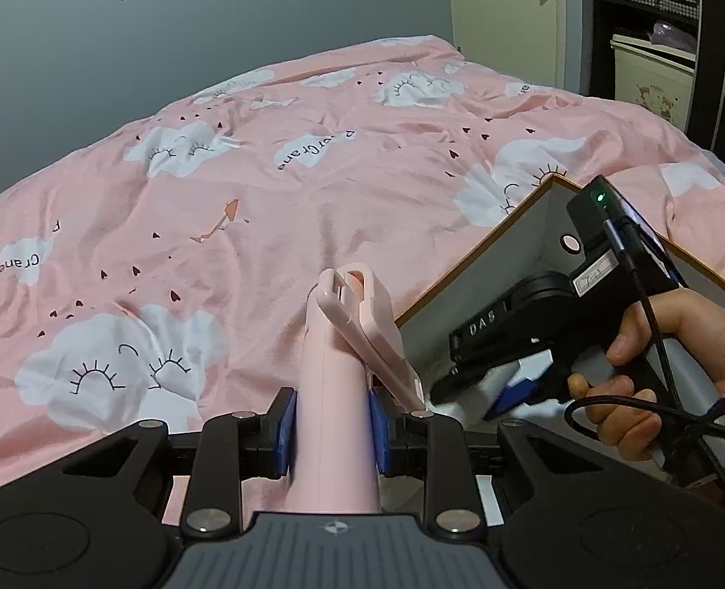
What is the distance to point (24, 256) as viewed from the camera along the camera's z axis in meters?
0.54

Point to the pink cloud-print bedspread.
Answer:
(195, 234)

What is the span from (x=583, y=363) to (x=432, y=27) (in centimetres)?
262.1

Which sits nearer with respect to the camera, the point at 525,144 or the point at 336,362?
the point at 336,362

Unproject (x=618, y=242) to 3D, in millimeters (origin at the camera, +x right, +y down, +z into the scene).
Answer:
(127, -25, 181)

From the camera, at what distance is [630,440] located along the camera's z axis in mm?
173

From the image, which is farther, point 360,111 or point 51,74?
point 51,74

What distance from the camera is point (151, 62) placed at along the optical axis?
1.60m

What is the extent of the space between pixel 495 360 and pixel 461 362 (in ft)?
0.07

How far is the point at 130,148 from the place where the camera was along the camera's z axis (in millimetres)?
710

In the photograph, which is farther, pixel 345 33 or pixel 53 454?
pixel 345 33

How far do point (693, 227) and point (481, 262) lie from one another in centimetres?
28.2

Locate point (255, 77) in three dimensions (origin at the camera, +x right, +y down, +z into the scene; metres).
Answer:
(-0.322, -0.670, 1.154)

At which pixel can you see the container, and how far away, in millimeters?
[475, 278], 336 millimeters

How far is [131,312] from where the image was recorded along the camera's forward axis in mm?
429

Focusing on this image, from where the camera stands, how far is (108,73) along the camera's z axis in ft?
4.98

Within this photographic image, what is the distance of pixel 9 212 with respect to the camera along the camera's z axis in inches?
23.48

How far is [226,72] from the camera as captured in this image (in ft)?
5.97

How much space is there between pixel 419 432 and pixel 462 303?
251 millimetres
